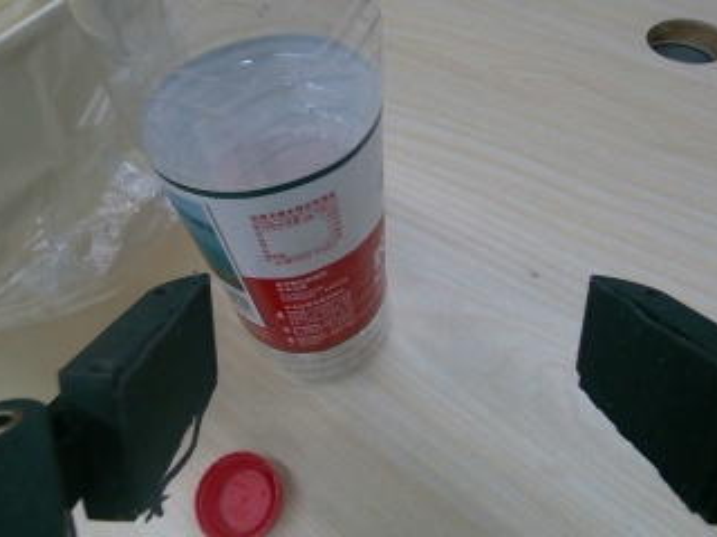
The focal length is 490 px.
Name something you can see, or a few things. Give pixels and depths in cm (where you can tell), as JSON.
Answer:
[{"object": "cap", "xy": [238, 495], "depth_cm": 19.0}, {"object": "bottle", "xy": [294, 224], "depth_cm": 12.2}, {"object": "clear plastic bag", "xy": [14, 224]}]

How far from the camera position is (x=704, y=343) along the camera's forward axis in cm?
7.0

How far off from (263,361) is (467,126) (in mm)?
183

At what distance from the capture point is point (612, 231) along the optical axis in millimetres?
243

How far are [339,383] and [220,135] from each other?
0.14 meters

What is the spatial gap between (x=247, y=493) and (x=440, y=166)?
19.3cm

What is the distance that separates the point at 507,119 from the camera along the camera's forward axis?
0.29 metres

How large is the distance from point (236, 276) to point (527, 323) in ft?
0.46

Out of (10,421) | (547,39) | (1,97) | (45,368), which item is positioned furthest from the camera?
(547,39)

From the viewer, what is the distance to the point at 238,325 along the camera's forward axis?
23.5 centimetres

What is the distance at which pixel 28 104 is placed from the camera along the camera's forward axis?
13.3 cm

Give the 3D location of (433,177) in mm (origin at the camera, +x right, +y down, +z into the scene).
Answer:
(42, -51, 274)

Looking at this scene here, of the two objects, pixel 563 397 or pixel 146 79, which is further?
pixel 563 397

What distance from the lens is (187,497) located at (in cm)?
19.4

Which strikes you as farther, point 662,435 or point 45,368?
point 45,368

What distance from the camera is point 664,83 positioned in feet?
0.98

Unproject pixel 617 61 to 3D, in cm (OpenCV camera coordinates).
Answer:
(16.7, -13.4, 31.4)

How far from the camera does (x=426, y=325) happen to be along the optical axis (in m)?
0.23
